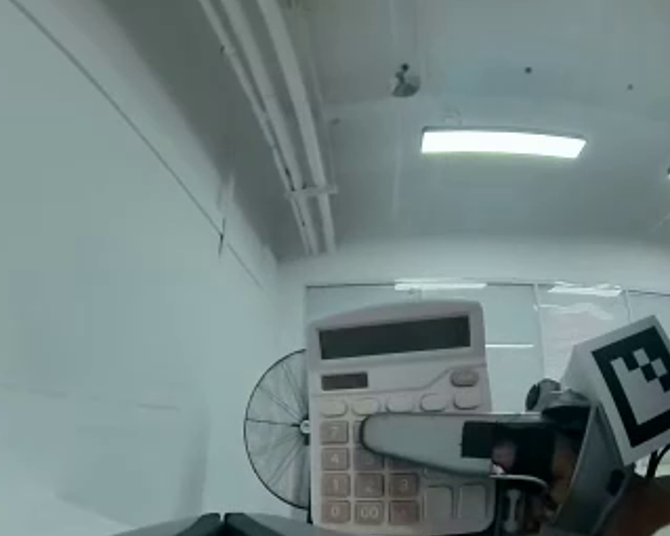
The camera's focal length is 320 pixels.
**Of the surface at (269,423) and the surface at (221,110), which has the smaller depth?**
surface at (269,423)

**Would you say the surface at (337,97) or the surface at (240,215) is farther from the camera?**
surface at (337,97)

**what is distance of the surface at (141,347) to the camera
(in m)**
0.99

